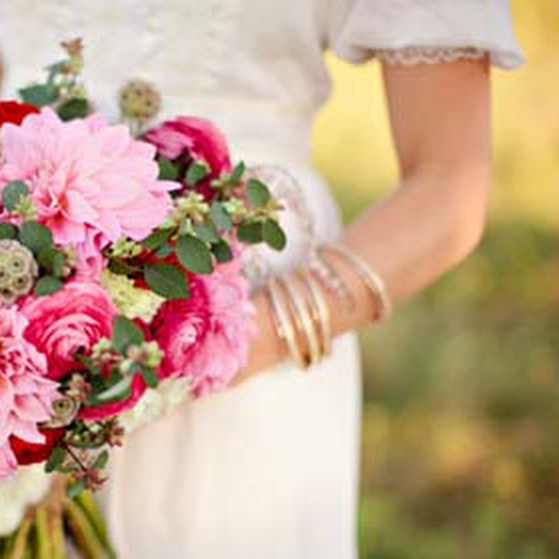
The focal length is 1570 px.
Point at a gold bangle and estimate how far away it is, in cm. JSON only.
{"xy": [302, 320], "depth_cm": 112.6}
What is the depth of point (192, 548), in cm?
117.8
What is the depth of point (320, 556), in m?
1.20
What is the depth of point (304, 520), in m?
1.20
